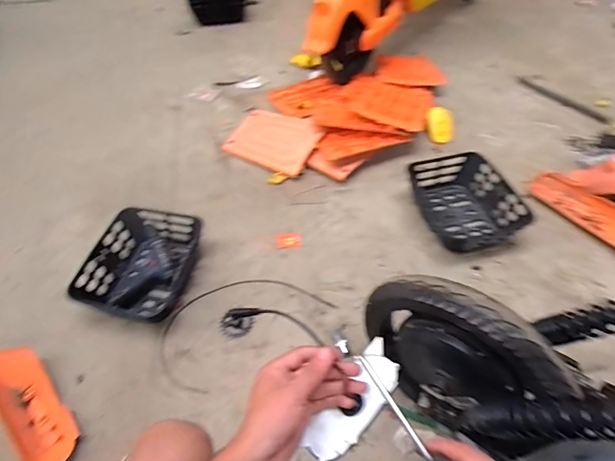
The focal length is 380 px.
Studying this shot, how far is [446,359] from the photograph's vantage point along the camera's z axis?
0.687 m

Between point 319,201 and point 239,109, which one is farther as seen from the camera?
point 239,109

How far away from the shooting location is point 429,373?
0.699 m

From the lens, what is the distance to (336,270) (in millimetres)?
1081

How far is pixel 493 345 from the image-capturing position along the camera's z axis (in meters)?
0.578

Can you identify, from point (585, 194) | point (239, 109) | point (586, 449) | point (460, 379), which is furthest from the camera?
point (239, 109)

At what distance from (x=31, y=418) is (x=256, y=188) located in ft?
2.814

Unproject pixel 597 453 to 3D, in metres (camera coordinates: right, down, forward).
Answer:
(0.368, 0.283, 0.494)

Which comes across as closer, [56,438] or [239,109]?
[56,438]

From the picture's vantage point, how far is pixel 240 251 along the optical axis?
1.119 metres

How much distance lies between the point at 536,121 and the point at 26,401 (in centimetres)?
190.4

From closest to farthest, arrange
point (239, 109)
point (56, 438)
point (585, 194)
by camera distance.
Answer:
point (56, 438), point (585, 194), point (239, 109)

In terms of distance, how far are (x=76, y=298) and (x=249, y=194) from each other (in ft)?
1.928

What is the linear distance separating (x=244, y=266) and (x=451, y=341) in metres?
0.617

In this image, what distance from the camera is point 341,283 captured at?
105.7cm

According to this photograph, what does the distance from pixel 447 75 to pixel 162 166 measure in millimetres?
1226

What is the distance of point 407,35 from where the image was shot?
2.184 metres

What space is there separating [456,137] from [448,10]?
1.203 m

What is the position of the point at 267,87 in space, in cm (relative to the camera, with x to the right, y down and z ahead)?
(-17.9, -63.8, 170.1)

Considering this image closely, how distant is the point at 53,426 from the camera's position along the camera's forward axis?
32.60 inches

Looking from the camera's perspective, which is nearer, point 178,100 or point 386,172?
point 386,172

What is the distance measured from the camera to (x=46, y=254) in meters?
1.189

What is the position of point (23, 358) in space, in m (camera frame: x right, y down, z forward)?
(-0.705, 0.317, 0.911)
